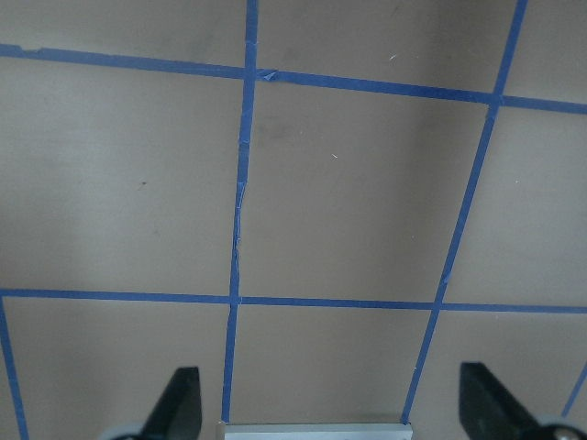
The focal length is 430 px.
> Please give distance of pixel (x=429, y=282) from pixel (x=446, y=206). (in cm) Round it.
9 cm.
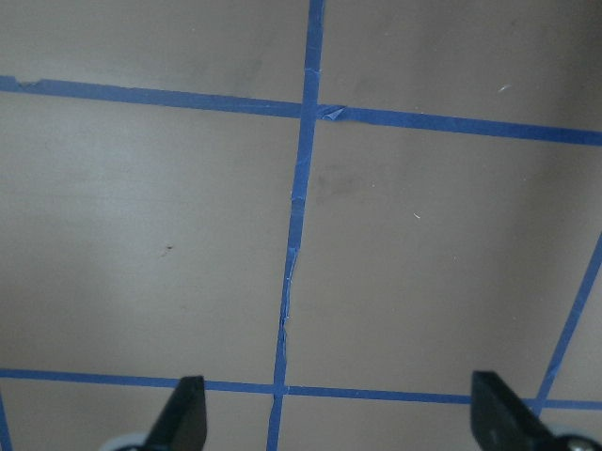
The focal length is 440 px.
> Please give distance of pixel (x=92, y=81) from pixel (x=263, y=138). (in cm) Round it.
11 cm.
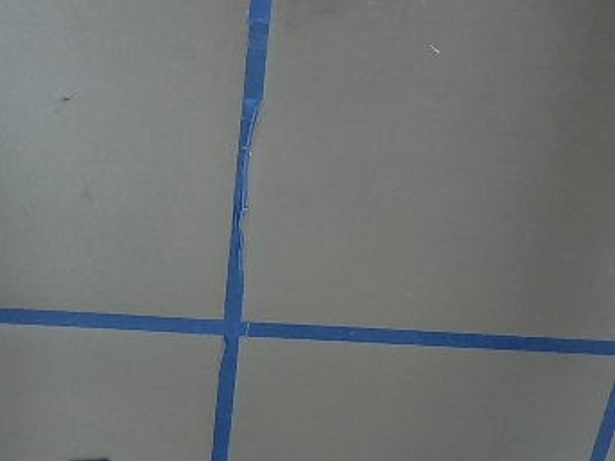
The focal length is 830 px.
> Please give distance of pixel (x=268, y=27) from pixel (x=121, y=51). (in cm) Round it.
7 cm.
